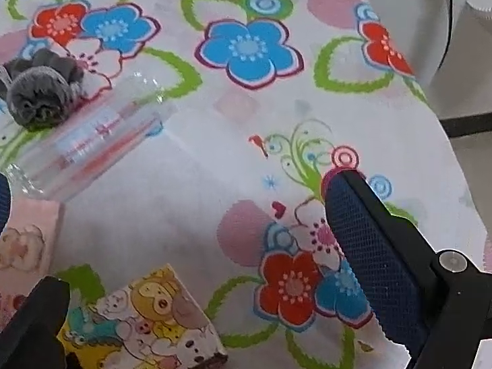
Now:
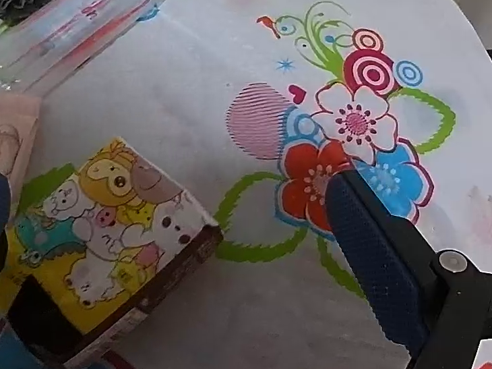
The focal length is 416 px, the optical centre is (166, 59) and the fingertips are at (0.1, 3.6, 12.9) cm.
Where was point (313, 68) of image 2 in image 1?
[294, 185]
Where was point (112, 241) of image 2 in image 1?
[144, 345]
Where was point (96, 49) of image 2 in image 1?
[108, 163]
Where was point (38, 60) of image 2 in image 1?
[59, 172]
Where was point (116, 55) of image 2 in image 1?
[126, 169]
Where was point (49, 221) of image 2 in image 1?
[99, 317]
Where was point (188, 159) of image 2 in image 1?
[184, 263]
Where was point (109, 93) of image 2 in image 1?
[120, 203]
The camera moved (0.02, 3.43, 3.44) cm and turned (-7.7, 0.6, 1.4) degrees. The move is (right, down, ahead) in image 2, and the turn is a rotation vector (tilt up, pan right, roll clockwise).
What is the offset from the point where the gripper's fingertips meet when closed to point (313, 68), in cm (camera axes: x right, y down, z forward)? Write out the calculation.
Same point in image 1: (294, 185)
Lens distortion: too large to triangulate
Depth by eye ≈ 19.0 cm
Right of the camera ≈ 7.0 cm
Down from the camera ≈ 0.4 cm
From the fingertips = (right, down, depth) − fingertips = (7.0, 0.4, 19.0) − (0.1, 3.6, 12.9) = (6.9, -3.2, 6.1) cm
If I closed now, would that point be between the fingertips? no
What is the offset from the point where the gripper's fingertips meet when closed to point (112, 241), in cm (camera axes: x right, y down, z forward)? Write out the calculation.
Same point in image 1: (144, 345)
Lens distortion: too large to triangulate
Depth by eye ≈ 11.4 cm
Right of the camera ≈ -1.6 cm
Down from the camera ≈ 5.4 cm
From the fingertips = (right, down, depth) − fingertips = (-1.6, 5.4, 11.4) − (0.1, 3.6, 12.9) = (-1.7, 1.8, -1.5) cm
If I closed now, would that point be between the fingertips? maybe
